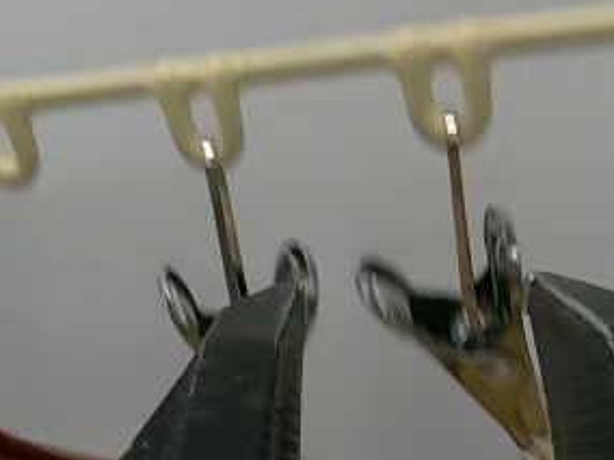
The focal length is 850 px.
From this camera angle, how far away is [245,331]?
85 mm

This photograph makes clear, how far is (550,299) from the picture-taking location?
0.308 ft

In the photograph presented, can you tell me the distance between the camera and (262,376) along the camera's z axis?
0.078 meters

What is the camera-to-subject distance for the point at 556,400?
0.304ft

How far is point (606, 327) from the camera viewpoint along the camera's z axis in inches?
3.20
